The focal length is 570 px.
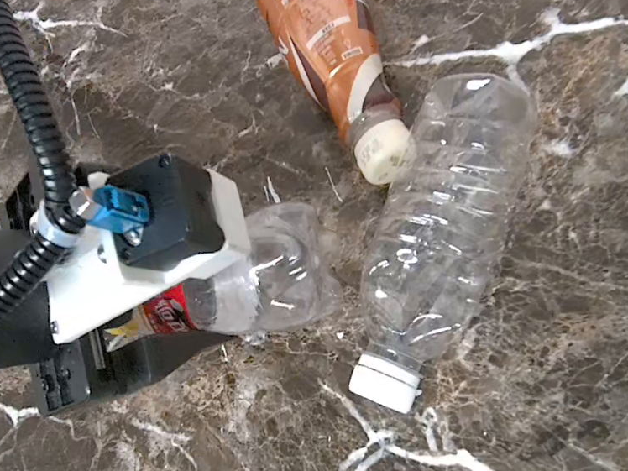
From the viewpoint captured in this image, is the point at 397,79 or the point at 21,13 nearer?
the point at 397,79

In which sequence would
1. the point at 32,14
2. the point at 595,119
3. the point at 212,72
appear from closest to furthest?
the point at 595,119 → the point at 212,72 → the point at 32,14

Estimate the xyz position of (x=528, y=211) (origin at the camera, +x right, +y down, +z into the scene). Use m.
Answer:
(0.112, -0.010, 0.296)

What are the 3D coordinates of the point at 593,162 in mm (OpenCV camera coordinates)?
(142, -32, 292)

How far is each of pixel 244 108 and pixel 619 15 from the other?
9.21 inches

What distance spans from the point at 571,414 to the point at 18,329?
0.795 feet

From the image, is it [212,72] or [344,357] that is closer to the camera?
[344,357]

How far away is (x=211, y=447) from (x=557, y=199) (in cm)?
22.9

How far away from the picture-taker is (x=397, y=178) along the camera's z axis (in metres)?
0.292

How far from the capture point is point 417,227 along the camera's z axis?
27.0cm

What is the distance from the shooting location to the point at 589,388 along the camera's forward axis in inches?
9.74

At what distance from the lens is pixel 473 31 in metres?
0.357

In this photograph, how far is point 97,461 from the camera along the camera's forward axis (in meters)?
0.346

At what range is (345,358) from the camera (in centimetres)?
30.4

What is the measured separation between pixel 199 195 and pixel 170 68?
0.288 m

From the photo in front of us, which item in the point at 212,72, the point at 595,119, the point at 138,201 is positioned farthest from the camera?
the point at 212,72

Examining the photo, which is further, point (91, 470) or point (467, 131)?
point (91, 470)

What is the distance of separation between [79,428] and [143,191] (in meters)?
0.225

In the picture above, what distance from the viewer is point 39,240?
196 mm

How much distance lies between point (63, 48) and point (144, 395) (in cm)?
33.6

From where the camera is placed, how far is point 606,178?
286 mm

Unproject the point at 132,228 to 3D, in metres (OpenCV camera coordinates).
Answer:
(-0.066, -0.001, 0.209)

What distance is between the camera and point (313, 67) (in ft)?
1.116
